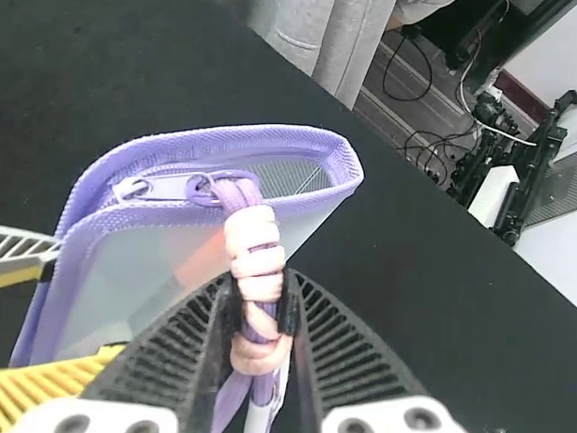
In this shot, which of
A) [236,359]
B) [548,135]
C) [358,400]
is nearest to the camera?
[358,400]

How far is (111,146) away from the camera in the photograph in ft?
1.169

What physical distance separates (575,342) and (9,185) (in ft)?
1.770

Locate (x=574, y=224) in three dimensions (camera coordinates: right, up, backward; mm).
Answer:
(607, -16, -908)

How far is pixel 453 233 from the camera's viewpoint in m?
0.431

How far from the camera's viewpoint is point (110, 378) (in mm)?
86

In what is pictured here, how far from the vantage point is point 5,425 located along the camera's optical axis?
0.110m

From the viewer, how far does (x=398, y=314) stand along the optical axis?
0.387 m

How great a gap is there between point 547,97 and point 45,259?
165.6cm

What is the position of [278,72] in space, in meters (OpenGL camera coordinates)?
(-0.010, 0.144, -0.426)

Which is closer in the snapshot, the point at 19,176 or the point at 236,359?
the point at 236,359

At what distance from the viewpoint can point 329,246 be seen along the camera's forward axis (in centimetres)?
38.7

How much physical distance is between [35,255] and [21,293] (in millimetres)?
178

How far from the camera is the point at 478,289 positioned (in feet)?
1.377

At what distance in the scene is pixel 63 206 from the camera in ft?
1.086

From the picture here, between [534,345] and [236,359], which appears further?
[534,345]

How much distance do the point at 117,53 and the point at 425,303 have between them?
36.3 cm

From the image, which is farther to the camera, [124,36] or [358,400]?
[124,36]

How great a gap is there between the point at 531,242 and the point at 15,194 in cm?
99.6

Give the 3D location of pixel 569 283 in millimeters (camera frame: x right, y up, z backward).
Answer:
(521, -124, -795)

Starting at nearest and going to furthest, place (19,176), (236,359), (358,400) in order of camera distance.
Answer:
(358,400) → (236,359) → (19,176)

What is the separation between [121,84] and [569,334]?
19.61 inches

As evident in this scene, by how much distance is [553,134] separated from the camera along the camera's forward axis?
126.4 cm
